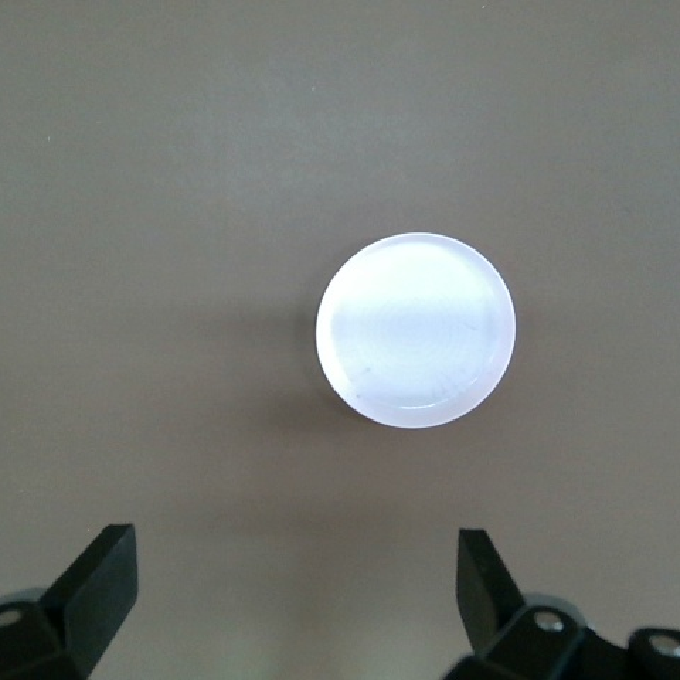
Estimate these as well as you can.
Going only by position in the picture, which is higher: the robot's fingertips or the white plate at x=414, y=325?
The white plate at x=414, y=325 is higher in the picture.
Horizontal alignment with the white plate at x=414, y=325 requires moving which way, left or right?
Hmm, right.
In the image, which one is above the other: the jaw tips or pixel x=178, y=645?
In the image, the jaw tips are above pixel x=178, y=645.
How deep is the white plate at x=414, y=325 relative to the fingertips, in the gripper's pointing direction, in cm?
Looks like 36.5 cm.
